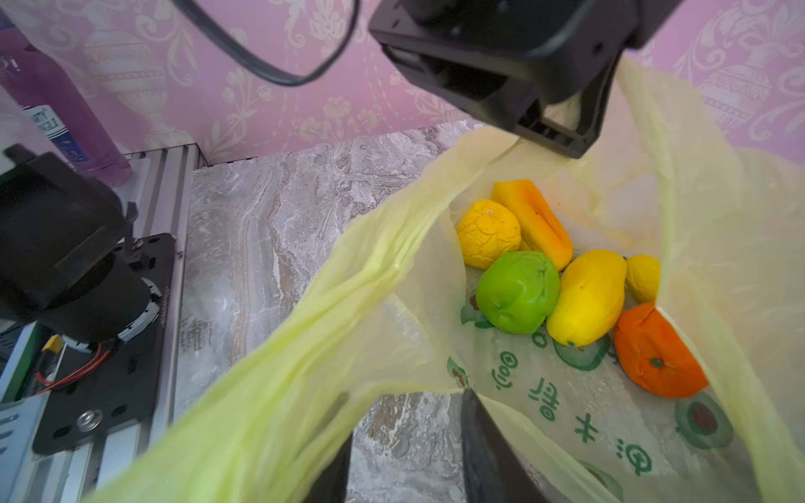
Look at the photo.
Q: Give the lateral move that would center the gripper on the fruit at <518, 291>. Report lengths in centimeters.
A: right: 10.1
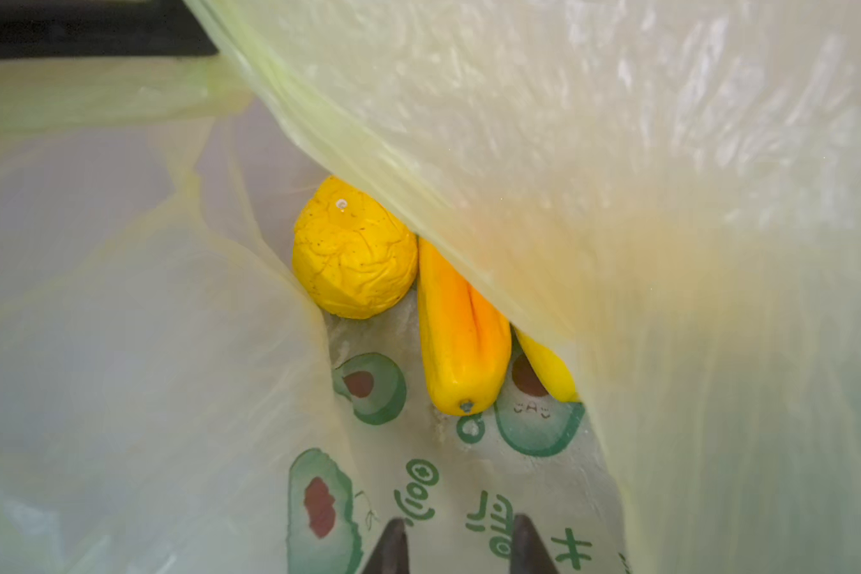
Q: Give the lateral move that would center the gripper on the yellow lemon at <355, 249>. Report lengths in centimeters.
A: left: 4.7
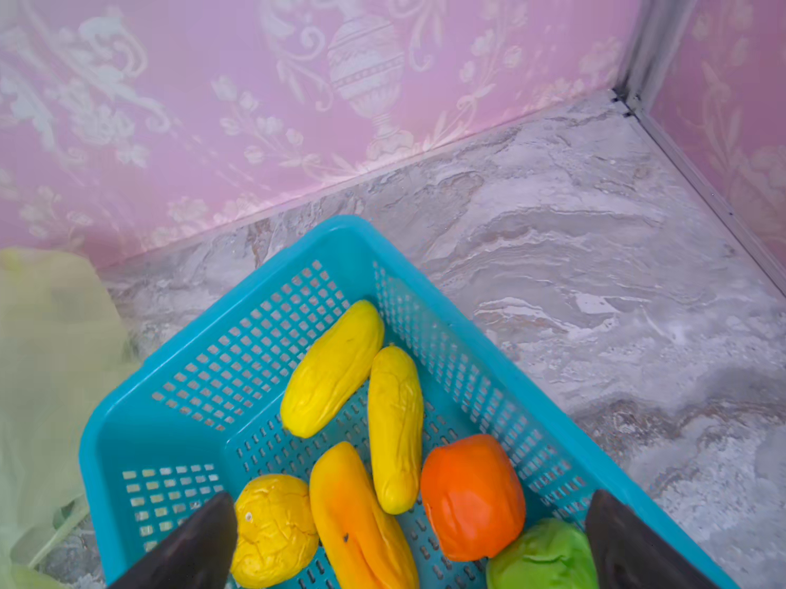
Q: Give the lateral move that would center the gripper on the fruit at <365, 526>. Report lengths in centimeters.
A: left: 2.8
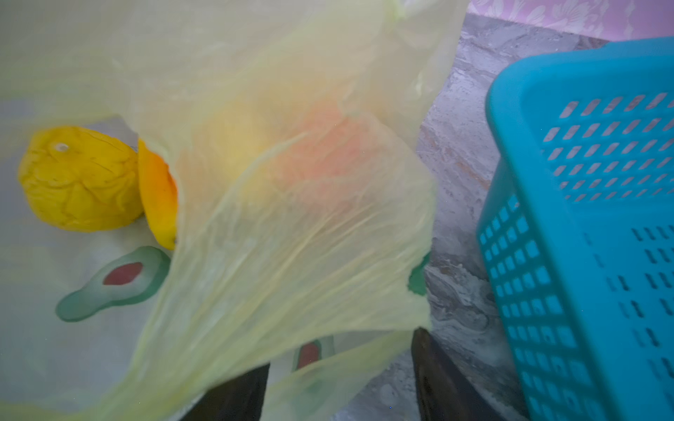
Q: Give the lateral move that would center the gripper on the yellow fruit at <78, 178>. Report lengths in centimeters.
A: left: 17.0
